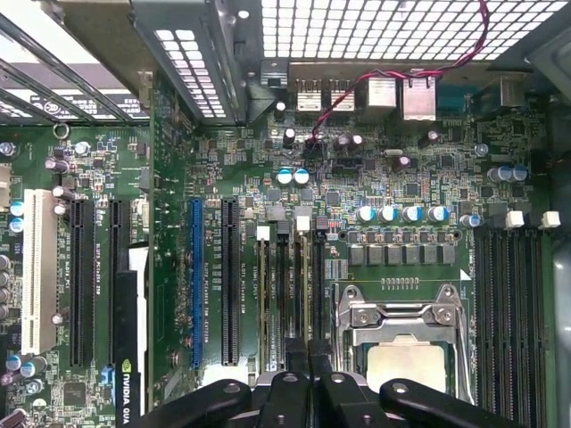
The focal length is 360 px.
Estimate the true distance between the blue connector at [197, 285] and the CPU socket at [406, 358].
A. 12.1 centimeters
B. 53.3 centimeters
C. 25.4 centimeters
A
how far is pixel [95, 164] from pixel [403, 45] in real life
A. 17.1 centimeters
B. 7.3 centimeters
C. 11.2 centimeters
A
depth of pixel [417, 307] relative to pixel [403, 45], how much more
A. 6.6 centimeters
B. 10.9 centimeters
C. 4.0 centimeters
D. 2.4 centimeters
C
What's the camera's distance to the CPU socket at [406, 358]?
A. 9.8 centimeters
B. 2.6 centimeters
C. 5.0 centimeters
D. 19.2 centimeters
D
